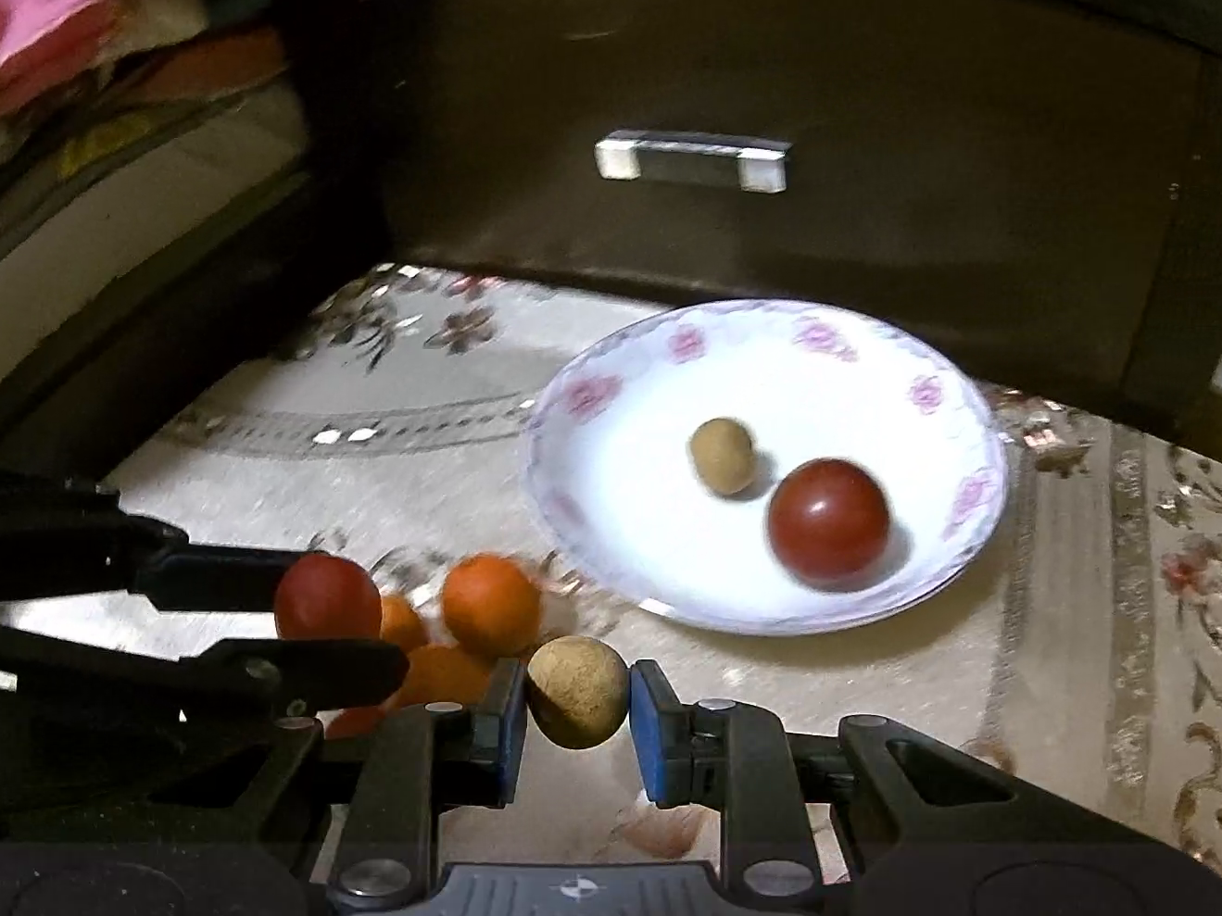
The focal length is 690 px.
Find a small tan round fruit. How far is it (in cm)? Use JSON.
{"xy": [579, 692], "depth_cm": 13.1}
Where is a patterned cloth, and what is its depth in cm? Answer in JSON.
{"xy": [1135, 599], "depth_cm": 19.3}
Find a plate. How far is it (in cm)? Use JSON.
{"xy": [931, 395], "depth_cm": 25.1}
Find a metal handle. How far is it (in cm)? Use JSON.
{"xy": [695, 159], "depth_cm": 27.6}
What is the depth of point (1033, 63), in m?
0.181
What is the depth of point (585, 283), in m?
0.380
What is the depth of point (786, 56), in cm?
23.5
